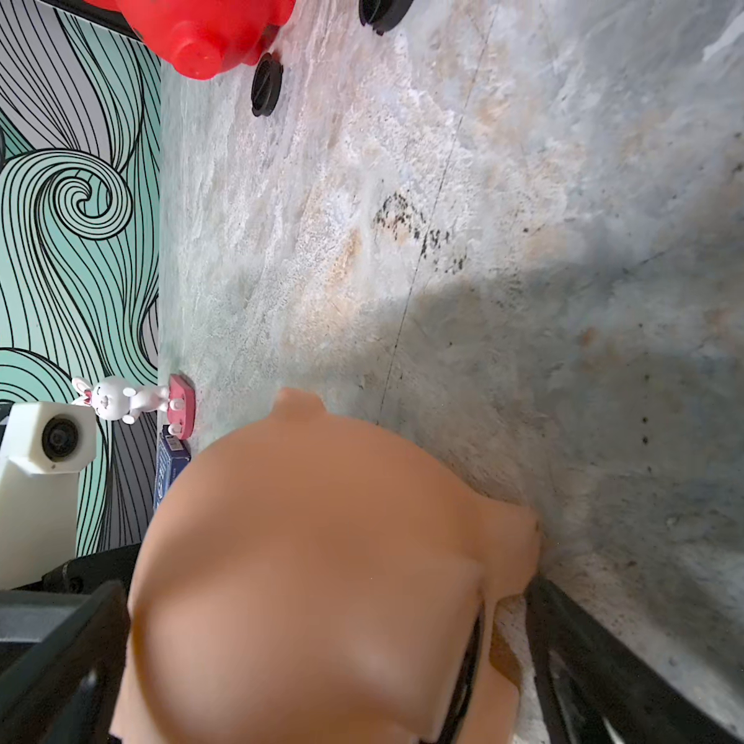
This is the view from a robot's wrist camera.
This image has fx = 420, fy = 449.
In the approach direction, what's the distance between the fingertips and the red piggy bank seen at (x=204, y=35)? Ignoring sideways offset, the red piggy bank seen at (x=204, y=35) is ahead of the fingertips along the approach axis by 23.5 centimeters.
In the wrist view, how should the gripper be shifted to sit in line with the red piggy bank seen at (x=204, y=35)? For a straight-on approach to the red piggy bank seen at (x=204, y=35), shift the end effector 7.0 centimeters to the left and 14.1 centimeters up.
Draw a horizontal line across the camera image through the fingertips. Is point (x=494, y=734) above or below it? In the camera image, point (x=494, y=734) is below the fingertips.
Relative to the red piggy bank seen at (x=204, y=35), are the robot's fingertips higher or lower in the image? The robot's fingertips are lower in the image.
